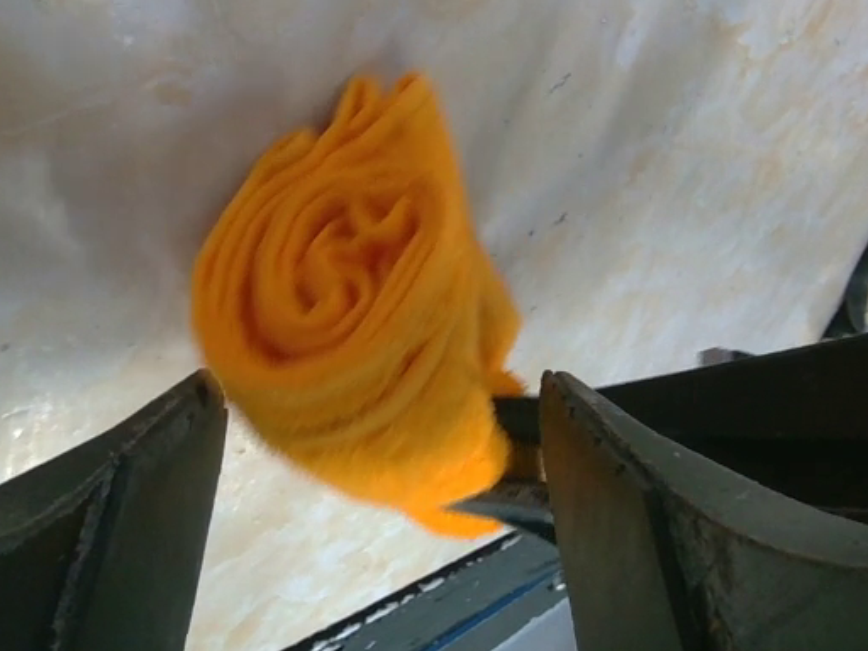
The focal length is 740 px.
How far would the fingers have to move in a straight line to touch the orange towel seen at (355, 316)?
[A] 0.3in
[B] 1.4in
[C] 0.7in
C

